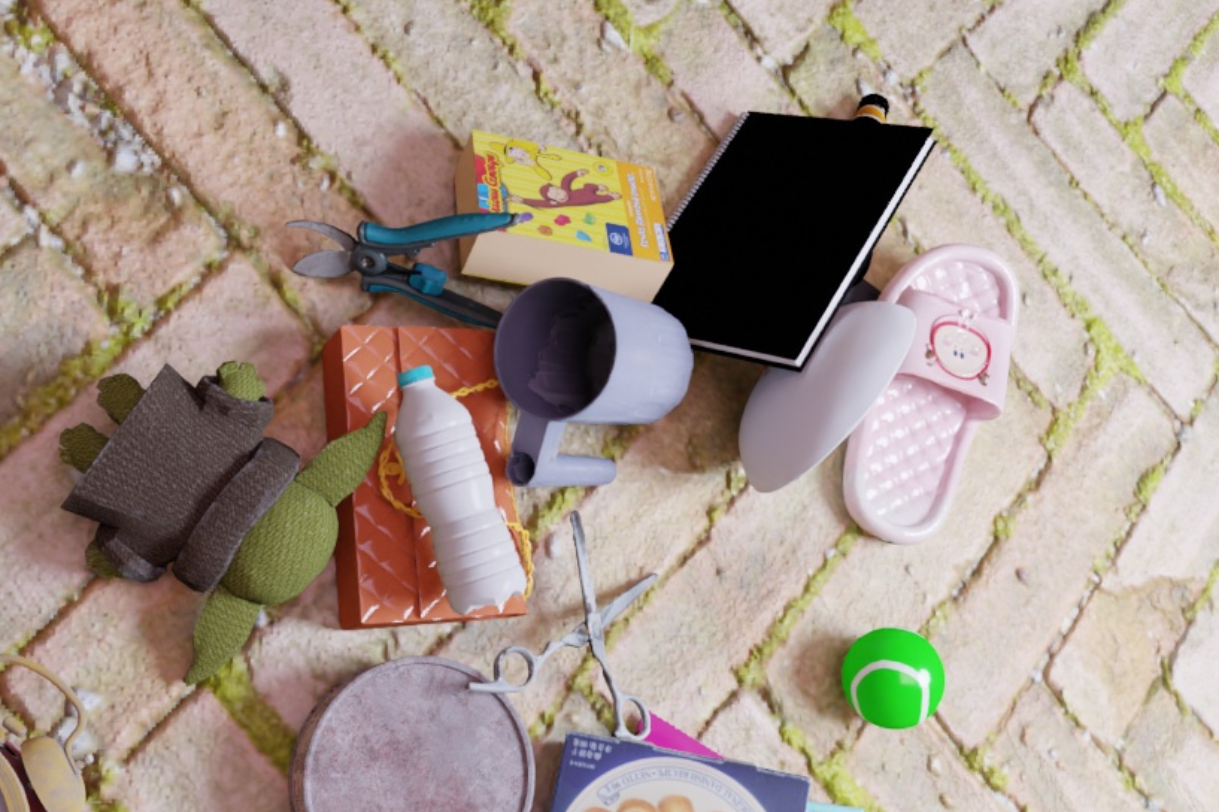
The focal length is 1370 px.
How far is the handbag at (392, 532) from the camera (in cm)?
80.7
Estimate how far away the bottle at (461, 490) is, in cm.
75.3
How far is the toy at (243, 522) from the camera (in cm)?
74.1
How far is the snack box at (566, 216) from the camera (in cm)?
87.2
